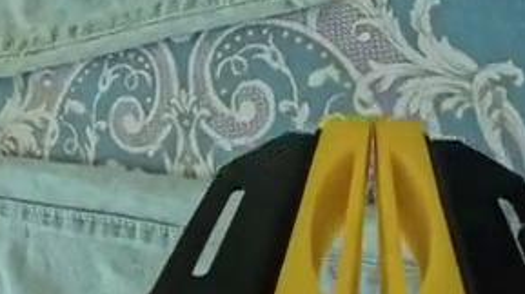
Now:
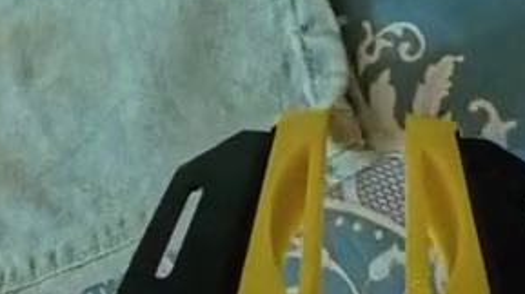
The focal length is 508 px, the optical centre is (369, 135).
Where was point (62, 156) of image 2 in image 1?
out of view
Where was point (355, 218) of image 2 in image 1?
[309, 40]
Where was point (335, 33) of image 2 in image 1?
out of view
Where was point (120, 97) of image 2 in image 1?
out of view
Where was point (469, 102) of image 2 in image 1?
out of view
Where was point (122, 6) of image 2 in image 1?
out of view
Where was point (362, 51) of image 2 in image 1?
out of view
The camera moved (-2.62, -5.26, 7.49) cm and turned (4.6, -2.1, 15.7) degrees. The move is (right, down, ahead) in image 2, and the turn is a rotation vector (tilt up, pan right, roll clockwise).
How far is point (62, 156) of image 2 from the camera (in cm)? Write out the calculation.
Match in image 1: out of view, so can't triangulate
Depth ~ 23.4 cm
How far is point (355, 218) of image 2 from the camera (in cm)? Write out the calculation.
Match in image 1: (309, 40)
Lens distortion: small
Corrected for the turn = (309, 40) rotated by (-4.6, 2.1, -15.7) degrees = (311, 98)
Disparity in y = 98 - 218 = -120 px
Pixels from centre = 98 - 135 = -37 px
Depth = (focal length * move down - pixels from centre * move ahead) / disparity = (508 * (-5.26) - (-37) * 7.49) / (-120) = (-2672.08 - (-277.13)) / (-120) = -2394.95 / (-120) = 20.0 cm
